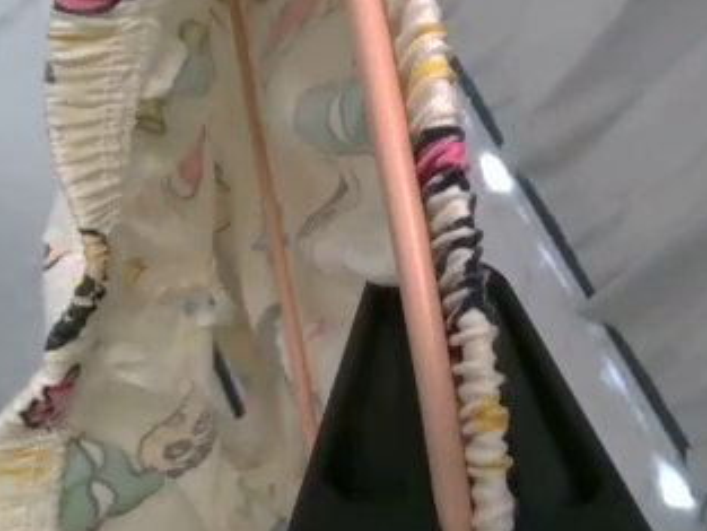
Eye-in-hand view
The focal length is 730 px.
Q: From the camera, how far is the point at (653, 213) (centimeters)?
A: 149
Q: Work out how far the point at (504, 84) is from the camera's viewpoint. (in centimeters)
A: 170
Q: Q: distance between the point at (572, 157) and the point at (653, 213) (centimeters)?
A: 23
Q: Report the depth value at the point at (19, 19). (in centimeters)
A: 134
Q: Is the point at (498, 188) in front of the point at (25, 283), as seen from the camera? Answer yes or no.
A: no
Q: Which of the point at (572, 157) or the point at (21, 242) is the shorter distance from the camera?
A: point at (21, 242)
Q: Judging from the image, how far is the point at (25, 283) from the point at (498, 188) (centimeters)?
A: 103
Q: Q: distance between the point at (21, 242) and the point at (19, 19) (centimeters)?
A: 46
